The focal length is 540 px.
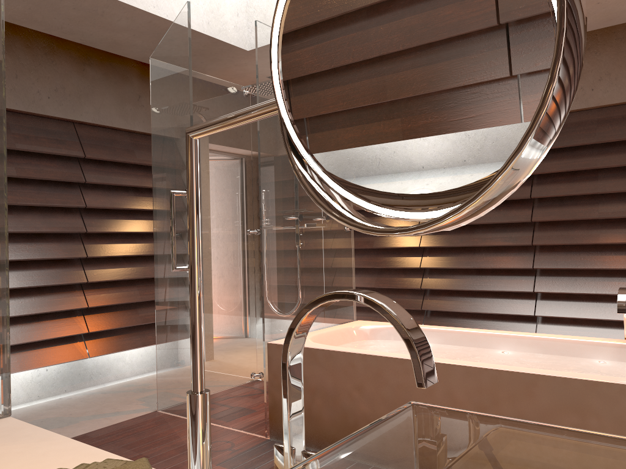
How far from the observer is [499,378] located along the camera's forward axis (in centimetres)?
211

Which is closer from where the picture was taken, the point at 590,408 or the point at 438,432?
the point at 438,432

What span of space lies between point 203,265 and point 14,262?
1326 mm

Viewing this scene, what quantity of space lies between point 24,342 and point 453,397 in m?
2.94

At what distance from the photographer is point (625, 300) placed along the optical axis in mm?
2504

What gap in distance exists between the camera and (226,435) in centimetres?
288

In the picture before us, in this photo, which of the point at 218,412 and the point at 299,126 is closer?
the point at 299,126

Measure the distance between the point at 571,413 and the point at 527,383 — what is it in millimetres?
173

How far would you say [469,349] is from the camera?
2.92 m

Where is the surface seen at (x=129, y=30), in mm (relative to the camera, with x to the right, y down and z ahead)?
(-1249, -1395, 3698)

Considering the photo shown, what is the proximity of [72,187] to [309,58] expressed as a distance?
4.20m

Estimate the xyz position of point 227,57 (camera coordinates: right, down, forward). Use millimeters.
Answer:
(-677, -1400, 4273)

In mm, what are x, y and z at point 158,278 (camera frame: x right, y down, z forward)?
(-928, 267, 3260)

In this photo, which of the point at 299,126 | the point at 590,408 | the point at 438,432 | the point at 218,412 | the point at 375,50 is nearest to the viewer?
the point at 375,50

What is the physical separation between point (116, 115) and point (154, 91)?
132cm

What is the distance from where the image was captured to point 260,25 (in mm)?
2889

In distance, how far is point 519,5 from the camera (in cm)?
25

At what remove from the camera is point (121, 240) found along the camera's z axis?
4402 millimetres

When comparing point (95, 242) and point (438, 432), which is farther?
point (95, 242)

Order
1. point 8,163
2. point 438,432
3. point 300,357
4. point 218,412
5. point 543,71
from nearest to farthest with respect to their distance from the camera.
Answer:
point 543,71 < point 300,357 < point 438,432 < point 218,412 < point 8,163

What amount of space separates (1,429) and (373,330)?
2.35m

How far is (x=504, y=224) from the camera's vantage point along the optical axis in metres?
4.57

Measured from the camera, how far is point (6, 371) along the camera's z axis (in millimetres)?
1314
